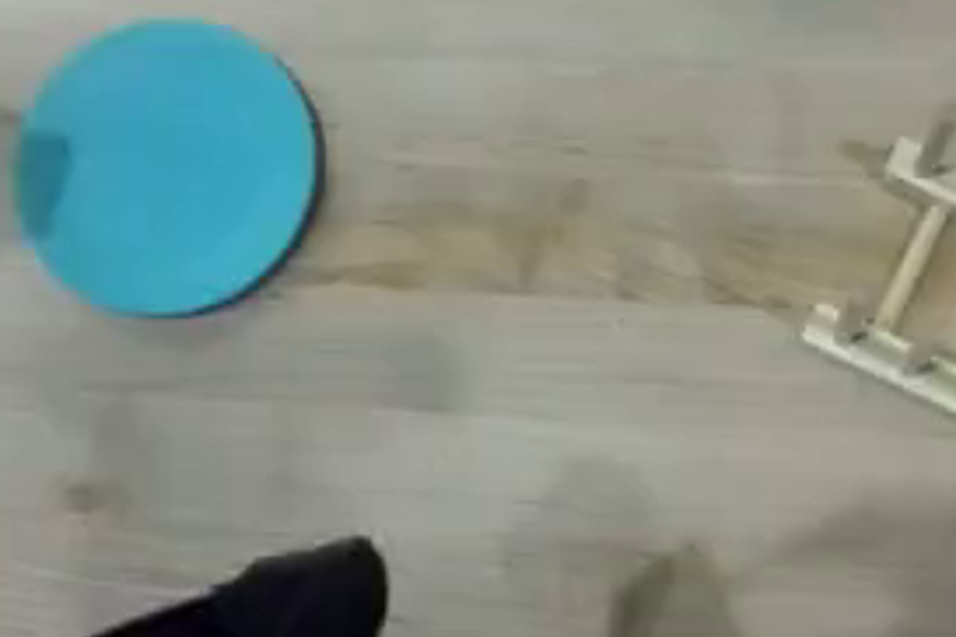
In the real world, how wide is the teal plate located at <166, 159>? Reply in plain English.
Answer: It's about 4.6 inches across.
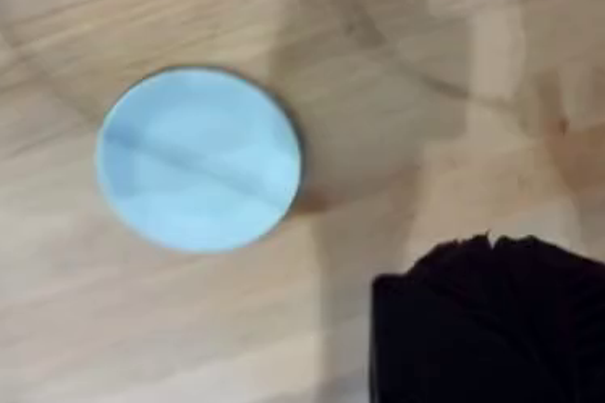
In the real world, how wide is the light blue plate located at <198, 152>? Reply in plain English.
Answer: It's about 4.5 inches across.
